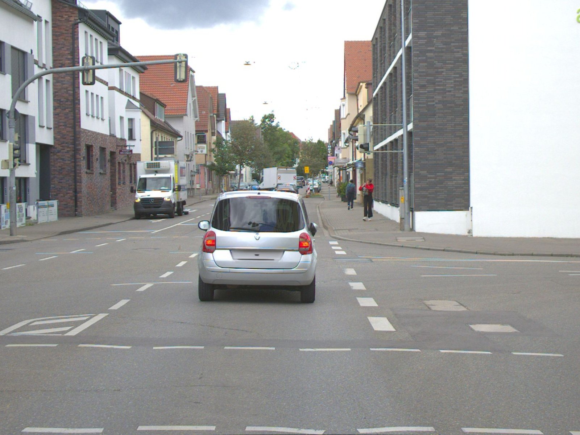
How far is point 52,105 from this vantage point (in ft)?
193

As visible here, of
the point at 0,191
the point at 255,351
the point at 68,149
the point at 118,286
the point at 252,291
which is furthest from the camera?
the point at 68,149

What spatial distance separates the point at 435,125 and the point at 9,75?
19.6 m

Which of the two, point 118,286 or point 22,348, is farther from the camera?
point 118,286

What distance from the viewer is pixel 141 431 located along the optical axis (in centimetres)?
820

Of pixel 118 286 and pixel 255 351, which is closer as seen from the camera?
pixel 255 351

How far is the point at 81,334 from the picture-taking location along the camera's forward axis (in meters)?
13.6

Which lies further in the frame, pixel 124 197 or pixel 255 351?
pixel 124 197

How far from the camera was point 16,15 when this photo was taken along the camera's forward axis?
5163 cm

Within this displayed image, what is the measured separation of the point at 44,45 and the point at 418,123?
21.5m

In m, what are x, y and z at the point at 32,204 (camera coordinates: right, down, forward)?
(-10.06, -0.51, 48.67)

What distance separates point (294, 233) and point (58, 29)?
46.2 meters

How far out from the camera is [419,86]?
42.8 meters

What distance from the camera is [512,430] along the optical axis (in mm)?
8232

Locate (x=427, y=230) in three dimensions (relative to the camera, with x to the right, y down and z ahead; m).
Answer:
(4.36, 0.40, 39.20)

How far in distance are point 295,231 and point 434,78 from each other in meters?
23.4

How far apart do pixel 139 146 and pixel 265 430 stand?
70650 millimetres

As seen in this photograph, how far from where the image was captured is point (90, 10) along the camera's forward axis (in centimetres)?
6109

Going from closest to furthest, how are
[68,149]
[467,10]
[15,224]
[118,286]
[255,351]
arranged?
[255,351]
[118,286]
[467,10]
[15,224]
[68,149]

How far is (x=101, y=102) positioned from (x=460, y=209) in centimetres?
2975

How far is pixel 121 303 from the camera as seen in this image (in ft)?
56.8

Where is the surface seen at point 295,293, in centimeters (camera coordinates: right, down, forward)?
(8, 106, 1732)

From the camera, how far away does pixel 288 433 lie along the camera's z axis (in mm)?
8100
